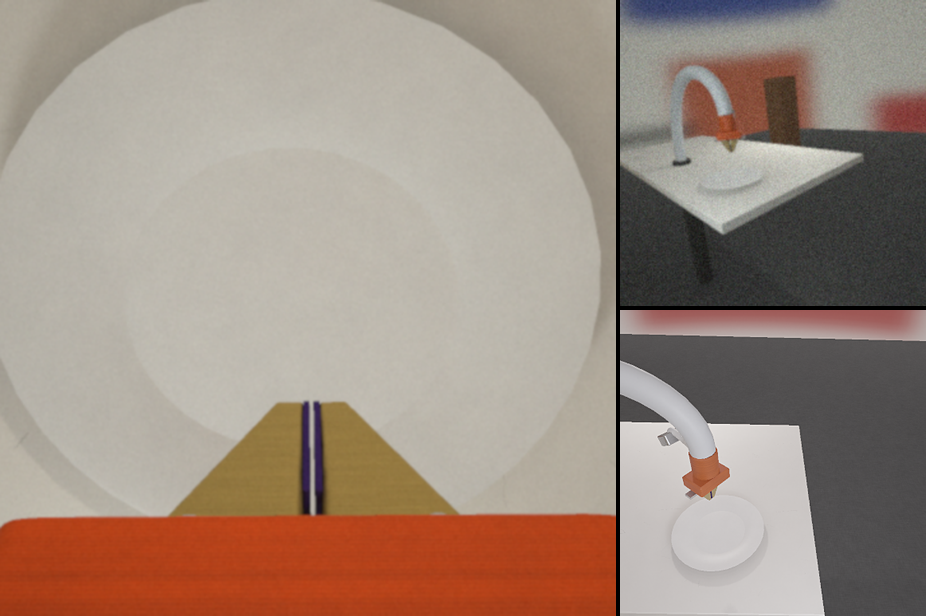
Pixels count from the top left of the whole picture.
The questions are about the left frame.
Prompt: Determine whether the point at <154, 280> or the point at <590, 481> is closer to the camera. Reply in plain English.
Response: In this photo, of the point at <154, 280> and the point at <590, 481>, the one closer to the camera is the point at <154, 280>.

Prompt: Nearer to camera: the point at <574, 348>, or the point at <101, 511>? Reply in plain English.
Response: Weighing the point at <574, 348> against the point at <101, 511> for camera distance, the nearer is the point at <574, 348>.

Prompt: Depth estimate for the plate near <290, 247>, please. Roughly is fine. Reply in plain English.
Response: The distance from the camera to the plate near <290, 247> is 228mm.

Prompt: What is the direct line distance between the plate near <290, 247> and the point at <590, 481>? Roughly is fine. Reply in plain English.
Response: Measured in 3D, the distance from the plate near <290, 247> to the point at <590, 481> is 172mm.

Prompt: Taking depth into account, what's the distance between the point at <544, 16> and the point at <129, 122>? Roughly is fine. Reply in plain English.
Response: The segment joining the point at <544, 16> and the point at <129, 122> has a length of 135mm.

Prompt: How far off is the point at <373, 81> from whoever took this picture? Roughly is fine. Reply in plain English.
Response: The point at <373, 81> appears at a camera distance of 196mm.

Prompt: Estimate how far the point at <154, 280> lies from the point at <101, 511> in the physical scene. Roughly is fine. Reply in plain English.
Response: As the crow flies, the point at <101, 511> to the point at <154, 280> is 124mm.

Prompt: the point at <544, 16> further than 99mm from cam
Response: yep

